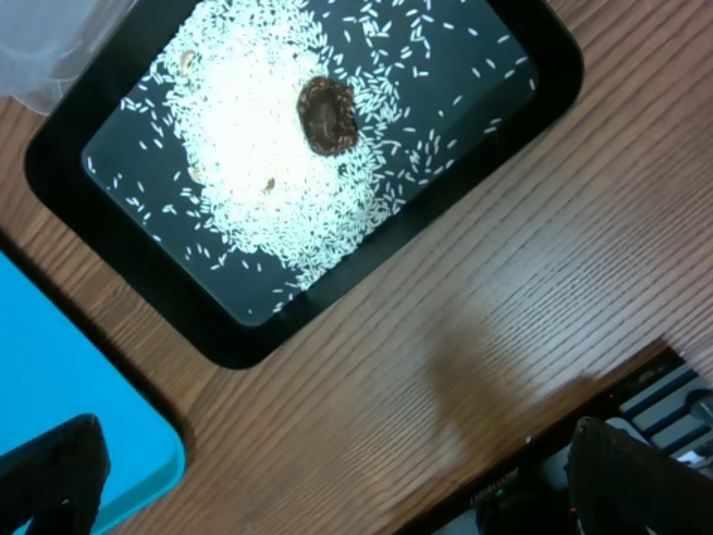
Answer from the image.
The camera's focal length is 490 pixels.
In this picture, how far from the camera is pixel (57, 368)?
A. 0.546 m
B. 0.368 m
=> B
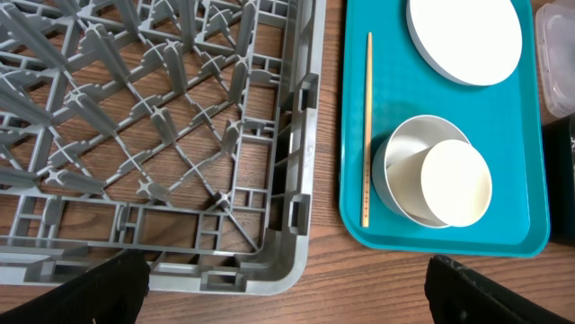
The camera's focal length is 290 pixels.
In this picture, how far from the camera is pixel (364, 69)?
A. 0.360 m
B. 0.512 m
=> A
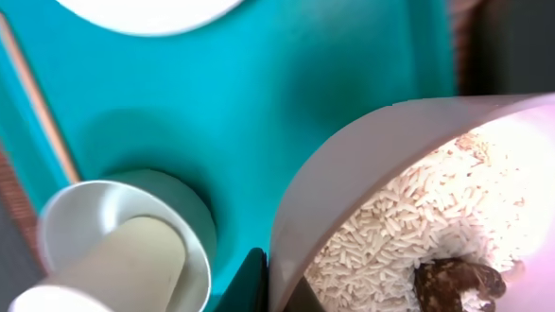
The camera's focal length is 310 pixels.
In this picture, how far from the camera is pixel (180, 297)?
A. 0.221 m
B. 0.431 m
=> A
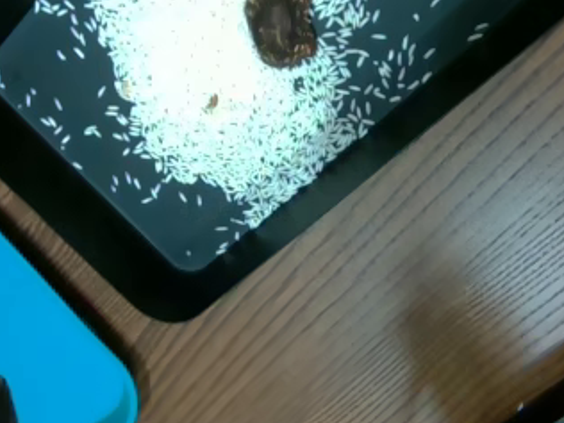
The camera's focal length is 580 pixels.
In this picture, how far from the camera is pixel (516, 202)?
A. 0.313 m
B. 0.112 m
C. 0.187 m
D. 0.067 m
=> A
